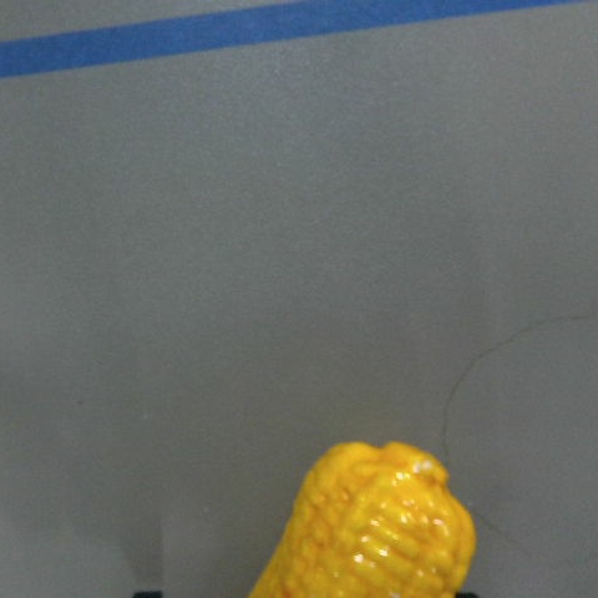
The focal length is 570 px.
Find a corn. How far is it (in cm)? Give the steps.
Pixel: (378, 528)
Edges: (290, 520), (471, 520)
Size in the image = 471 - 290 = 181 px
True size ≈ 4.3 cm
Distance = focal length · true size / size in the image = 570 · 4.3 / 181 = 13.5 cm
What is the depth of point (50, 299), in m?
0.168
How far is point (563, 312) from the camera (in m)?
0.164
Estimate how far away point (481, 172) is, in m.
0.164
